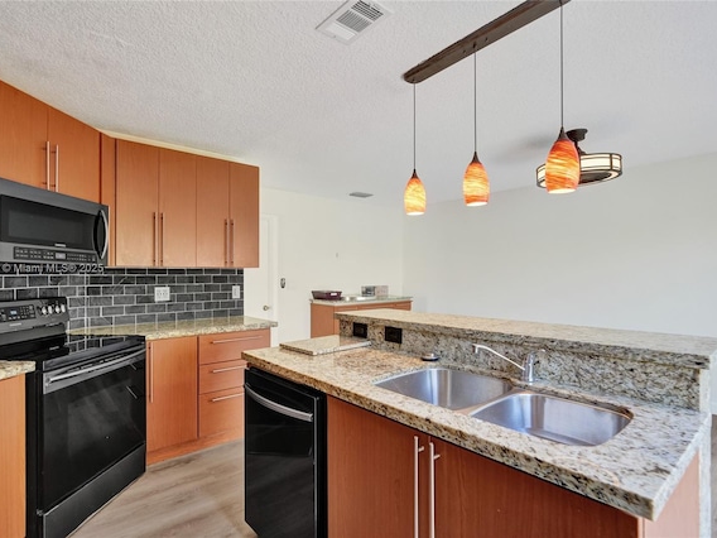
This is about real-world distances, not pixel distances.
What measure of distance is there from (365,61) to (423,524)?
1.91 meters

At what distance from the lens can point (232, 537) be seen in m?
1.90

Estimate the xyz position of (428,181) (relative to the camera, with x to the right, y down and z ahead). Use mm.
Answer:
(797, -1007, 4471)

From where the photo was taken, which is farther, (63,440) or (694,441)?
(63,440)

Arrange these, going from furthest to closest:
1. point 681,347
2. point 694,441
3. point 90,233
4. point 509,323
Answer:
point 90,233 → point 509,323 → point 681,347 → point 694,441

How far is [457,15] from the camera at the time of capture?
156 centimetres

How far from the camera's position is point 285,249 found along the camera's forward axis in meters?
4.78

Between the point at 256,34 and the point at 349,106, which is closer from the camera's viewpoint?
the point at 256,34

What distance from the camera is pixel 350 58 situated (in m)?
1.85

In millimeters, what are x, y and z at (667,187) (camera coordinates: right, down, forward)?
(3003, -794, 3878)

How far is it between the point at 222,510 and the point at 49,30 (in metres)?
2.46

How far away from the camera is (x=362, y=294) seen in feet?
18.5

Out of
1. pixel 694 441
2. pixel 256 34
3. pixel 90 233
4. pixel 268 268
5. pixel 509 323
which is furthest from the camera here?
pixel 268 268

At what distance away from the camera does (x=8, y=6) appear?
142 centimetres

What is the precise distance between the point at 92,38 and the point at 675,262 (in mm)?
4836

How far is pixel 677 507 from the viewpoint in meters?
0.97

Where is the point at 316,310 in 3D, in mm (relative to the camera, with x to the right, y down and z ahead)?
(-549, 525, 4937)

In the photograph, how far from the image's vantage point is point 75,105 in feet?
7.42

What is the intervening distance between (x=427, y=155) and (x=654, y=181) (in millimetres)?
2376

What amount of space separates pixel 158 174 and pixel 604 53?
2.82 metres

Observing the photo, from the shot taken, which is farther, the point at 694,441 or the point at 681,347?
the point at 681,347

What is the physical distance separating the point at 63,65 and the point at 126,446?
6.99 feet

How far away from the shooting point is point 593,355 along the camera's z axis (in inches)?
54.8
